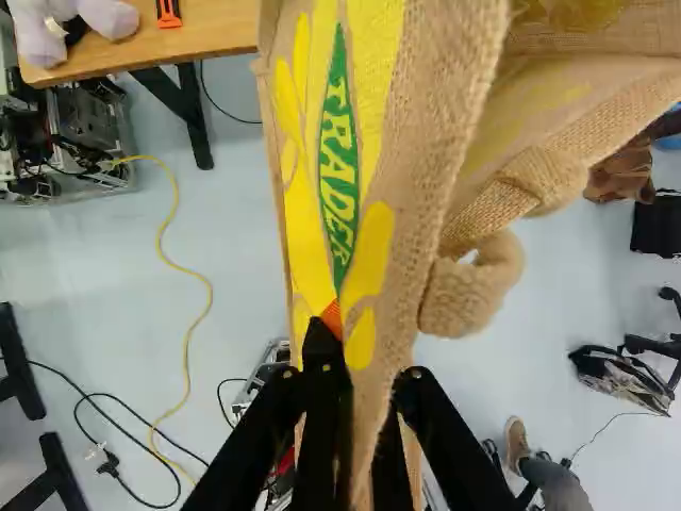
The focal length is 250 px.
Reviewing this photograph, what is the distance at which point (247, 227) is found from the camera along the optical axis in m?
1.194

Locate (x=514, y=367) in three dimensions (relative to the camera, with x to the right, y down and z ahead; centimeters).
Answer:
(89.9, 55.3, 137.5)

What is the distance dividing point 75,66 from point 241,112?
734mm

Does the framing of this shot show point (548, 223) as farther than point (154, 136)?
Yes

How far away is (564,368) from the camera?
140.1 centimetres

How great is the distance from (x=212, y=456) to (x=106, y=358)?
2.283 feet

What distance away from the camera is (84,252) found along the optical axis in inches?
44.57

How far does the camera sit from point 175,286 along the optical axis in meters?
1.186

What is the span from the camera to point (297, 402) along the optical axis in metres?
0.124

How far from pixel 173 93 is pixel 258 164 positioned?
0.377 m

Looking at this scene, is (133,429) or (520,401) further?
(520,401)

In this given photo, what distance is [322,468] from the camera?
0.086 meters

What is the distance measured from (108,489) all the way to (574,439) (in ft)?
8.353

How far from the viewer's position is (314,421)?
10.3 centimetres

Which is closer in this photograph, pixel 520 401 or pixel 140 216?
pixel 140 216

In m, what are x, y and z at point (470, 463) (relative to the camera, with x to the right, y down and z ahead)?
(0.042, 0.068, 0.087)

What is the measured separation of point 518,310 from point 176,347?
1.735m

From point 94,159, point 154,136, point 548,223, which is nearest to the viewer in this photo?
point 94,159

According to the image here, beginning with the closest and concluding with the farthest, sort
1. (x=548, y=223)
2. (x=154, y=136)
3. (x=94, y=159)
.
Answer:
(x=94, y=159) → (x=154, y=136) → (x=548, y=223)

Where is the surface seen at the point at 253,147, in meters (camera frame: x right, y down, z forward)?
(-0.434, -0.541, 1.166)

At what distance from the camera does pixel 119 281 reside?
1.159 metres

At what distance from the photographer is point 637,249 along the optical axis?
1360 millimetres

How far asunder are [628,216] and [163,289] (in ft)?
7.989
